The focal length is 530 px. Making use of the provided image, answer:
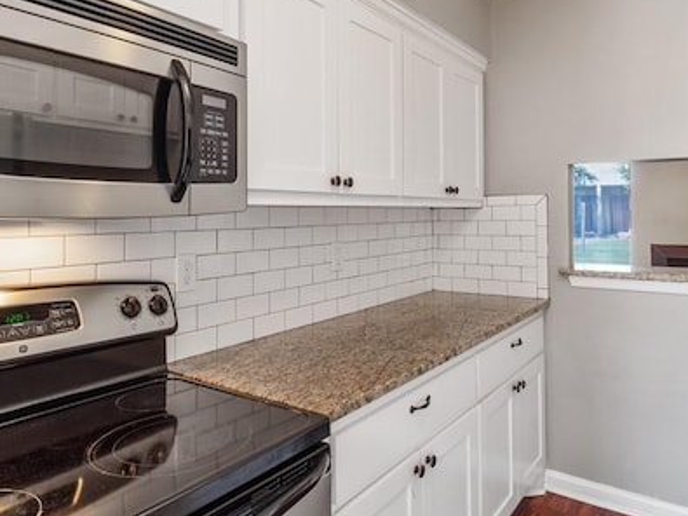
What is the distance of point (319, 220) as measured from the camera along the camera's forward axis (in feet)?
6.77

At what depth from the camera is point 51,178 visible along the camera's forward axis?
939 millimetres

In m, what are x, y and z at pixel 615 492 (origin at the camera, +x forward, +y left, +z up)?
(2.39, -1.22, -1.04)

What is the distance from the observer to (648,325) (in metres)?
2.26

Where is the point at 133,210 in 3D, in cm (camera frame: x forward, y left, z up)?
(106, 41, 10)

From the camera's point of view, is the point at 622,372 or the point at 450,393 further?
the point at 622,372

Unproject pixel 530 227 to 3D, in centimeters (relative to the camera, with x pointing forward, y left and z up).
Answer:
(249, -89, 15)

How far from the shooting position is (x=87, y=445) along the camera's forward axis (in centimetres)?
106

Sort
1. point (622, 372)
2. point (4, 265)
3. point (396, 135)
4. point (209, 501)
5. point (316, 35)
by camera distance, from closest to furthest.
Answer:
point (209, 501) < point (4, 265) < point (316, 35) < point (396, 135) < point (622, 372)

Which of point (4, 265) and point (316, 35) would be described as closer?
point (4, 265)

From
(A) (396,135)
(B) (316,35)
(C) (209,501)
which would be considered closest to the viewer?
(C) (209,501)

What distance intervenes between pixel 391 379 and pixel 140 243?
755 mm

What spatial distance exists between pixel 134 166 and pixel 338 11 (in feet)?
3.01

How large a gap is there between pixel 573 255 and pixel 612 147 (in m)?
0.52

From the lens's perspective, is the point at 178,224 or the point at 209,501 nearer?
the point at 209,501

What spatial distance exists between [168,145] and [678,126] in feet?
6.74

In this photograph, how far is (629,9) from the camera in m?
2.20

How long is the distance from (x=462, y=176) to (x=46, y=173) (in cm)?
182

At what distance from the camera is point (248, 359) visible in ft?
5.16

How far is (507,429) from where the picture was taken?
2123 millimetres

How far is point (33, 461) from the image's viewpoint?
0.99 m

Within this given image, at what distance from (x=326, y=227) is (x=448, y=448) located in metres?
0.91

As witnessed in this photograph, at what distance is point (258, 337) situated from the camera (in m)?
1.81
